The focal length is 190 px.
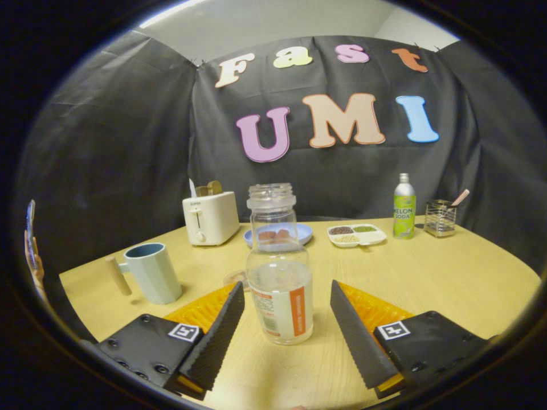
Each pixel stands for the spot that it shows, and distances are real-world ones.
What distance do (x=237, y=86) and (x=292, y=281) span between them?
1233 mm

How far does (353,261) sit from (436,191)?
0.603 m

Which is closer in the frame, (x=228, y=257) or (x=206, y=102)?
(x=228, y=257)

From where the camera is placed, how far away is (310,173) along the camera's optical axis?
834 millimetres

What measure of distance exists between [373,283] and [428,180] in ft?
2.133

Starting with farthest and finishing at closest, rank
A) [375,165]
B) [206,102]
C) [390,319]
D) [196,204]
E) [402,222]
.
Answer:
[206,102]
[375,165]
[196,204]
[402,222]
[390,319]

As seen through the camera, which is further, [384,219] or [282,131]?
[282,131]

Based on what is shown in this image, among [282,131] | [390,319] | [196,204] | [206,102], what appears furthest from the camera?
[206,102]

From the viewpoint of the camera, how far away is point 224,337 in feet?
0.258

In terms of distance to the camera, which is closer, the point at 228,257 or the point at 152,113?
the point at 228,257

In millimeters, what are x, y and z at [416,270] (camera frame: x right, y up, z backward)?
(266, -141, -256)

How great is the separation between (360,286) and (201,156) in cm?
110.3

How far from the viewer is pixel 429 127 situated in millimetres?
553

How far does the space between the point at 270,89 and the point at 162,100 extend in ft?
2.211

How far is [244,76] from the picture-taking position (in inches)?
35.42

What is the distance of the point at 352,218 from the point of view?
78.7 centimetres

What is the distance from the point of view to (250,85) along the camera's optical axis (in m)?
0.890

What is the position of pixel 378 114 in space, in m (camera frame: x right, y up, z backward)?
(0.464, 0.485, -0.661)

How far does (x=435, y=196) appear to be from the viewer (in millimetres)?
575

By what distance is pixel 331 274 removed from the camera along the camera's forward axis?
313mm

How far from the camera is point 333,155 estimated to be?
777mm

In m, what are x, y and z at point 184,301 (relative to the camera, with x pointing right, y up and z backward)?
(-0.160, -0.187, -0.256)

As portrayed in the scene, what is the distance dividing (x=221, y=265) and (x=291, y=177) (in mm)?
596
